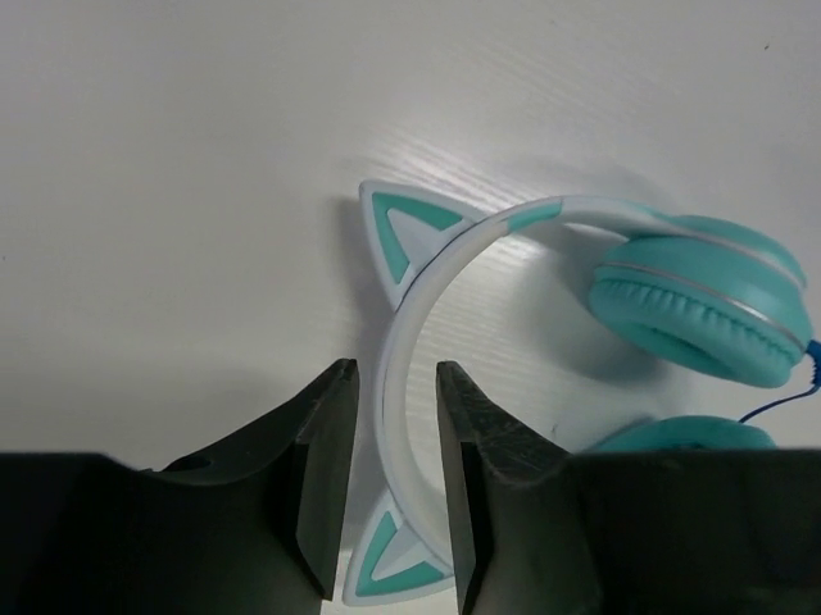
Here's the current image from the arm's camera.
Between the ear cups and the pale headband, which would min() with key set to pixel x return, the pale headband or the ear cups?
the pale headband
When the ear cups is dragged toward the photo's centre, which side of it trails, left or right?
right
